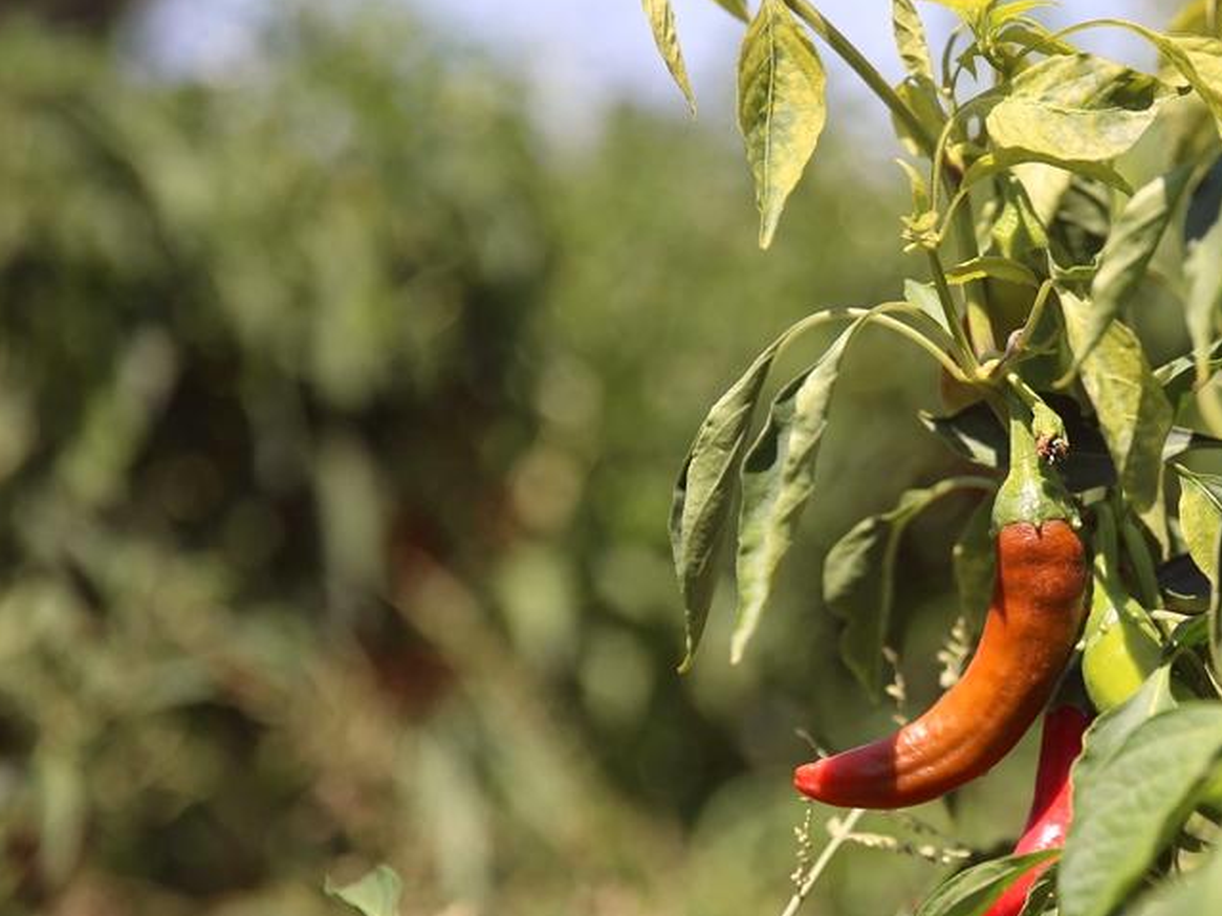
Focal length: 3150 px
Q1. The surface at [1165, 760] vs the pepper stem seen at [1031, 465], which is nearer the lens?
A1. the surface at [1165, 760]

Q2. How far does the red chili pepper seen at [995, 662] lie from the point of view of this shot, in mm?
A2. 842 mm

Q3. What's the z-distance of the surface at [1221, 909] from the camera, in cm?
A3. 59.8 cm

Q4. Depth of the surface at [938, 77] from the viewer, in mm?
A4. 863 mm

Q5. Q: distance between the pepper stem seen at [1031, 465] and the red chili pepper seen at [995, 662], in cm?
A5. 5.7 cm

